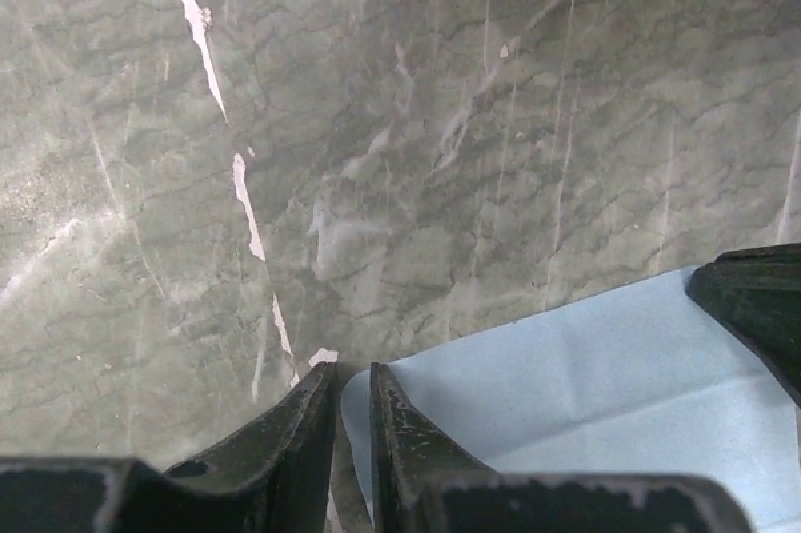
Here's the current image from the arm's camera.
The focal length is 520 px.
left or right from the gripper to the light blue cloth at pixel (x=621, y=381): Right.
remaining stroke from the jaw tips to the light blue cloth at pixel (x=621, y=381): 0.7 centimeters.
